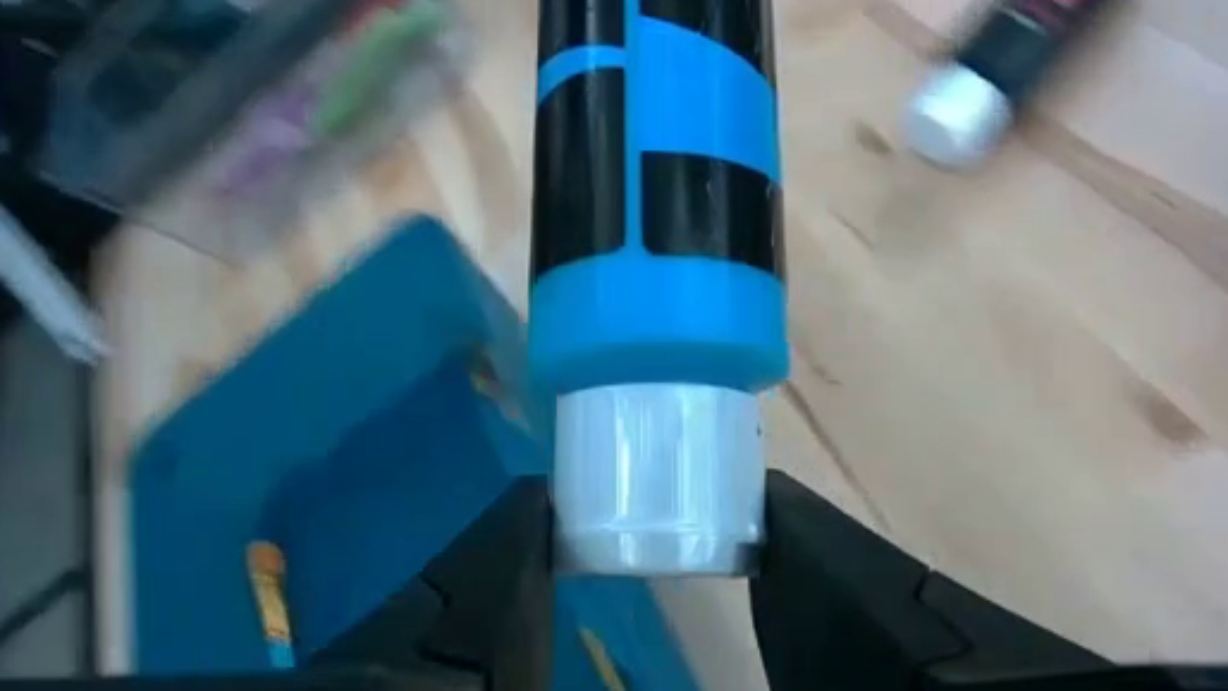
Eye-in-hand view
Which way the dark bottle near (964, 106) moves to reach the blue bottle near (660, 352), left or right in the image: left.
In image terms, the vertical direction the blue bottle near (660, 352) must move to reach the dark bottle near (964, 106) is up.
If the white cap near (660, 441) were picked up and set down at the dark bottle near (964, 106), it would have traveled across the image to the right.
The white cap near (660, 441) is the target; the vertical direction the dark bottle near (964, 106) needs to travel in the image is down.
